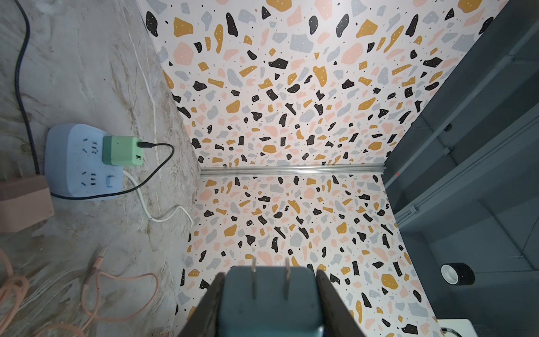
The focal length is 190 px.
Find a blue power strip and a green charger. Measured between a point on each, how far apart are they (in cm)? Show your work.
Blue power strip: at (73, 163), depth ≈ 23.7 cm
Green charger: at (122, 150), depth ≈ 27.9 cm
Gap across the image ≈ 3.5 cm
Depth gap = 27.9 − 23.7 = 4.2 cm
Total distance = √(gap across the image² + depth gap²) = √(3.5² + 4.2²) = 5.5 cm
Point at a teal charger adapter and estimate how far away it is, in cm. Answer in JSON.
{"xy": [271, 303], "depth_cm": 7.4}
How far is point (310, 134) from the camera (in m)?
0.826
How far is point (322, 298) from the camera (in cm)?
7.5
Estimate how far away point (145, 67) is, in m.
0.445
